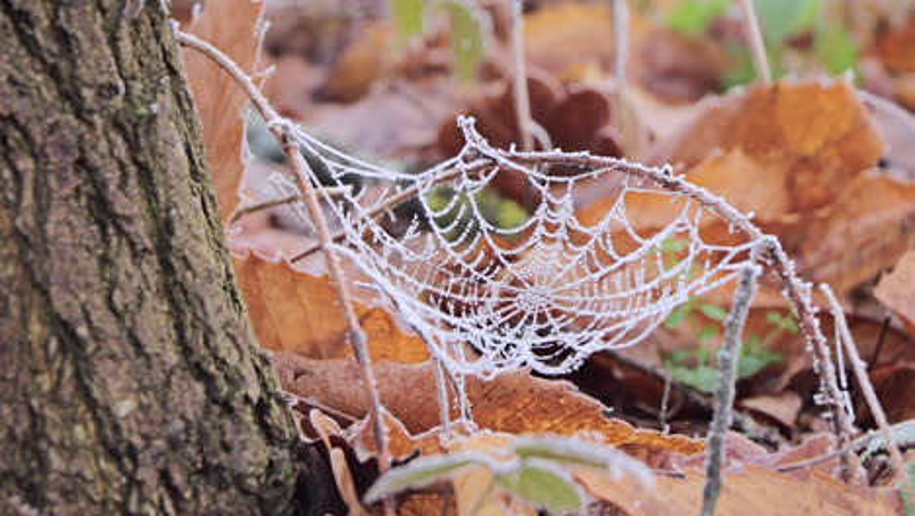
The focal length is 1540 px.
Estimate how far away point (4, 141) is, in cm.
45.7
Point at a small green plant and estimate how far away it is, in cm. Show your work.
Location: (704, 333)
Edge pixels: (655, 249), (751, 376)
Apparent size = sqrt((751 - 655)^2 + (376 - 249)^2) = 159 px
Real size ≈ 7.4 cm
Depth = focal length * real size / apparent size = 1540 * 7.4 / 159 = 71.7 cm
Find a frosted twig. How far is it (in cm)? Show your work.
Location: (319, 227)
Edge pixels: (194, 36), (390, 466)
Apparent size = sqrt((390 - 194)^2 + (466 - 36)^2) = 473 px
Real size ≈ 16.0 cm
Depth = focal length * real size / apparent size = 1540 * 16.0 / 473 = 52.1 cm
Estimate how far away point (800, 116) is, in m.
0.797
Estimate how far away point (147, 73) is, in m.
0.481
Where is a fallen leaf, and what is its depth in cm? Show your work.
Location: (481, 397)
Edge pixels: (278, 366), (704, 444)
Apparent size = sqrt((704 - 278)^2 + (444 - 366)^2) = 433 px
Real size ≈ 15.7 cm
Depth = focal length * real size / apparent size = 1540 * 15.7 / 433 = 55.8 cm
